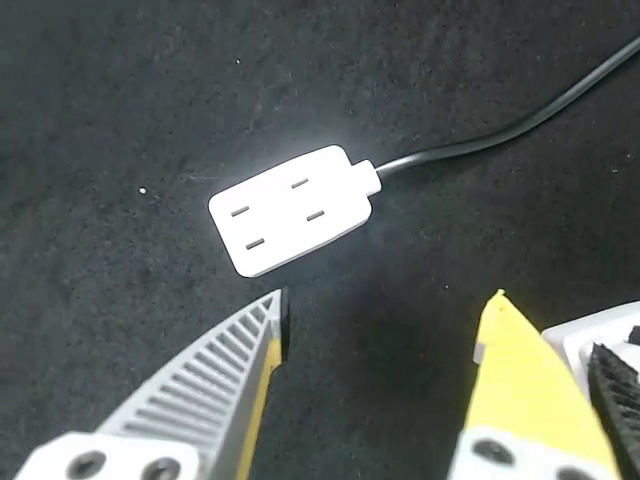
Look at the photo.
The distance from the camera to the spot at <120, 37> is 172 mm.
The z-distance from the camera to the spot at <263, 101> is 169 mm.
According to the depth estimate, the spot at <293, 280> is 165 mm from the camera.
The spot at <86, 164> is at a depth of 169 mm.
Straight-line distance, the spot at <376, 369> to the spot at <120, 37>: 155 mm.
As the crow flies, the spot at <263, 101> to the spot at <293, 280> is 67 mm.
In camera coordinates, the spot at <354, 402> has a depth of 161 mm.
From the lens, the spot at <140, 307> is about 165 mm away.
